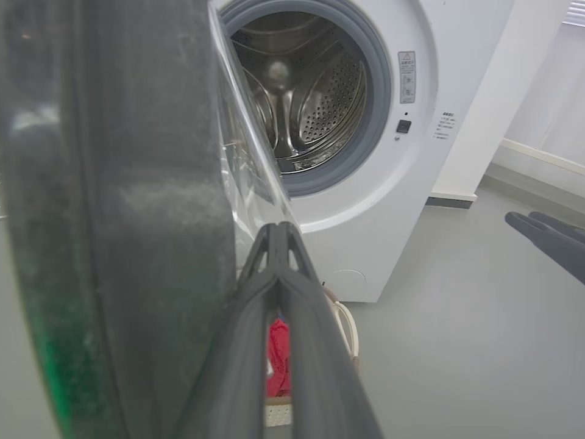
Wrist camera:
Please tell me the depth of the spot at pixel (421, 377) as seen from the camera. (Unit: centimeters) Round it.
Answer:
~67 cm.
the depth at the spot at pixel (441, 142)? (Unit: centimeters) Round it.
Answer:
~53 cm.
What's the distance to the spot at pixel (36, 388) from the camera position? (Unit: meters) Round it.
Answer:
~0.52 m.
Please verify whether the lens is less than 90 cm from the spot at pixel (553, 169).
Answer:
No.
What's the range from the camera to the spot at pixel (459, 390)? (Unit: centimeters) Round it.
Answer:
~66 cm.
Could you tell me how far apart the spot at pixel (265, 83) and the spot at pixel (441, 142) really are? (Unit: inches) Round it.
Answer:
~20 in.
